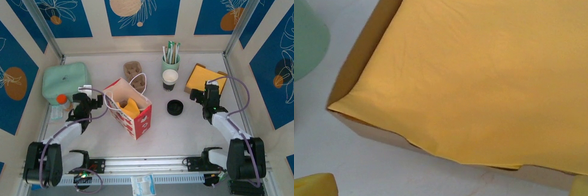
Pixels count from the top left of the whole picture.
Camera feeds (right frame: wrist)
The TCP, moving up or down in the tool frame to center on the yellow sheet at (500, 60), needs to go 1.6 centimetres up.
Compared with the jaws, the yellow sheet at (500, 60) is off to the right.
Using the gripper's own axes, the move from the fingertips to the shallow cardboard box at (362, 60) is 7.8 centimetres to the left, 1.4 centimetres up and 12.5 centimetres forward.
